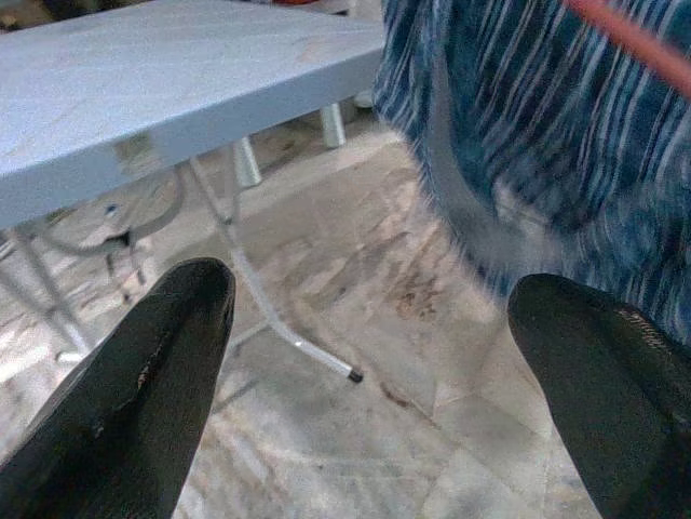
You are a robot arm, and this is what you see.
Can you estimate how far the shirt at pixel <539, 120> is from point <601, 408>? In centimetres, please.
about 19.7 cm
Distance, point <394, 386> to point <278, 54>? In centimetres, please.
about 73.6 cm
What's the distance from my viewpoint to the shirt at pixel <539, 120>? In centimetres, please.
about 23.3 cm
